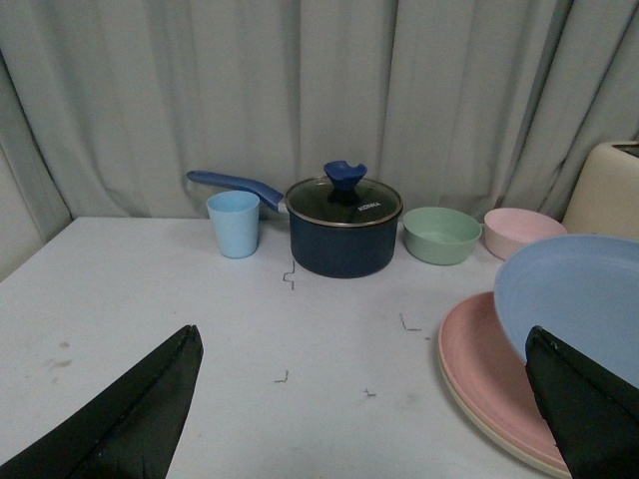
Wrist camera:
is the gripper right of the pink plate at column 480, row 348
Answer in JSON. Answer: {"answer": false}
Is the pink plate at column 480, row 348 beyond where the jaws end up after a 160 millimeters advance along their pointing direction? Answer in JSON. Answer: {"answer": true}
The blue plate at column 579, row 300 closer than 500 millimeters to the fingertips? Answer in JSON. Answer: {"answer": true}
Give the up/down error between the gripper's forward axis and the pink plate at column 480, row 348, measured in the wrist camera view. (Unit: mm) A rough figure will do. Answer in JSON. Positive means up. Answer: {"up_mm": -244}
